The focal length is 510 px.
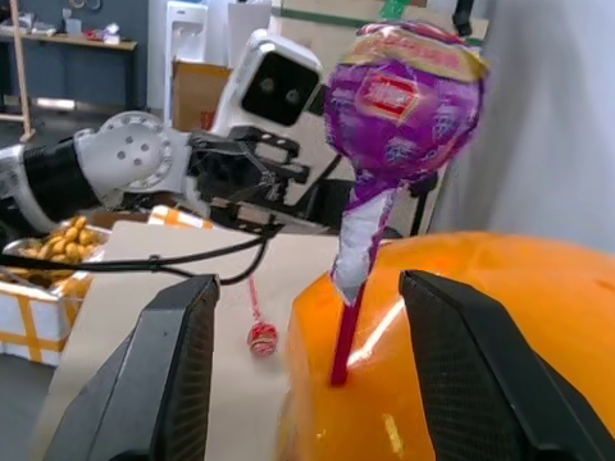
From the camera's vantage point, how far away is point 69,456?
57 millimetres

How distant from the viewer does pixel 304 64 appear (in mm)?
289

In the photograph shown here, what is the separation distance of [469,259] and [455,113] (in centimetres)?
6.0

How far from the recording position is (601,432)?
6.1cm

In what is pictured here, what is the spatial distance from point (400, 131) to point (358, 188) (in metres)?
0.016

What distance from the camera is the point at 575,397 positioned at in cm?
6.5

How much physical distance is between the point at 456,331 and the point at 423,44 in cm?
6.5

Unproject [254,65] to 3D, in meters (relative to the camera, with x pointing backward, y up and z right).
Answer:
(-0.284, 0.092, -0.030)

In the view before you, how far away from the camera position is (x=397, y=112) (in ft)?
0.349

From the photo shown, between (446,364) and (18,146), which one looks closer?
(446,364)

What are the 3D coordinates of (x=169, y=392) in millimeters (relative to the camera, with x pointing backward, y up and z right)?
(-63, -21, -18)

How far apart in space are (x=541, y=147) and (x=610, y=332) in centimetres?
101.7

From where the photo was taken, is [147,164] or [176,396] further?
[147,164]

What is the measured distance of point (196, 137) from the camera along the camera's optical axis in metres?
0.302

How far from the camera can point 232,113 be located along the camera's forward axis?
0.977 feet

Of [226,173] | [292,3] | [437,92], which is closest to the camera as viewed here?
[437,92]

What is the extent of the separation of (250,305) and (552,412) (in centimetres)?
45.4

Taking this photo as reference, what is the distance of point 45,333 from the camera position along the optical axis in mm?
1311

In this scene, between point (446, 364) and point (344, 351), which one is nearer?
point (446, 364)

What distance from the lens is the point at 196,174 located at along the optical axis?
0.303 meters

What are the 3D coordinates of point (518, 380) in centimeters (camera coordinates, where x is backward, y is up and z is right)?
(-6.5, -1.9, 2.7)

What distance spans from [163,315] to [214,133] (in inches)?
9.52

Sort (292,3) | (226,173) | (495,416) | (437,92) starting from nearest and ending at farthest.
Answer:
(495,416) < (437,92) < (226,173) < (292,3)
